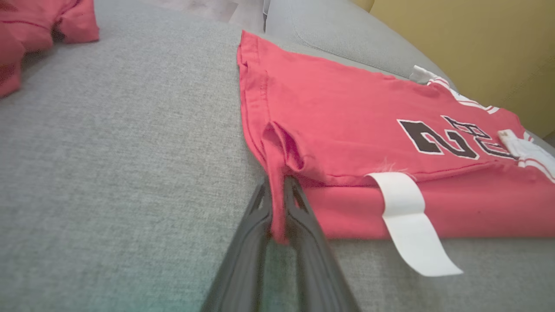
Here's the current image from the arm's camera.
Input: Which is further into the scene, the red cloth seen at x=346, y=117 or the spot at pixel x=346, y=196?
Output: red cloth seen at x=346, y=117
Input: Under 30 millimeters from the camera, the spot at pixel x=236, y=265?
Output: no
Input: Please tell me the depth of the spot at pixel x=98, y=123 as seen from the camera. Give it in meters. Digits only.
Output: 0.113
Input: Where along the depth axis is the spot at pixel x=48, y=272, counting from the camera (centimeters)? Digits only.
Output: 7.2
